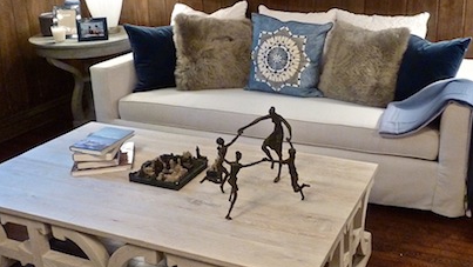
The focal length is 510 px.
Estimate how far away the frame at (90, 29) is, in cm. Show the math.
Edge pixels: (76, 30), (108, 30)
Physical size ≈ 22.2 cm
Apparent size = 108 − 76 = 32 px
Depth = focal length × physical size ÷ apparent size = 510 × 22.2 ÷ 32 = 353.8 cm
